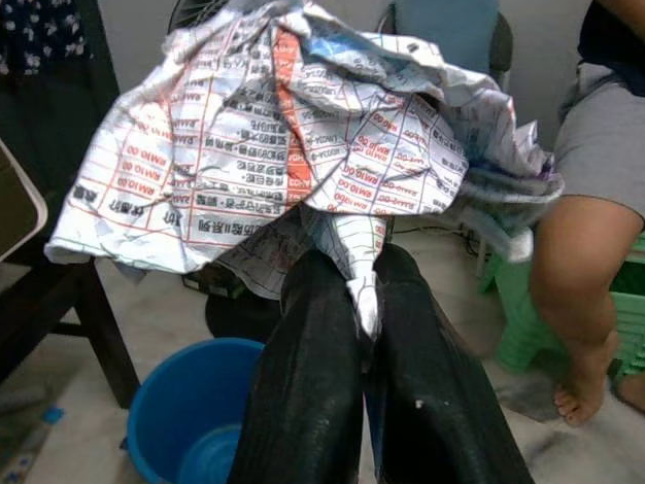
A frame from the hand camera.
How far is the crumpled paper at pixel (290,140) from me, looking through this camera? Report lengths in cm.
around 9.4 cm

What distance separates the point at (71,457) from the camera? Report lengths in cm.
around 82.0 cm

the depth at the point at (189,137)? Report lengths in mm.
around 96 mm

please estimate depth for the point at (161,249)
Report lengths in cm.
around 9.1 cm

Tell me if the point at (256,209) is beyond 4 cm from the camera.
yes

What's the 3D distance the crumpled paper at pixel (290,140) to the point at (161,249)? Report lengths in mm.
around 37 mm

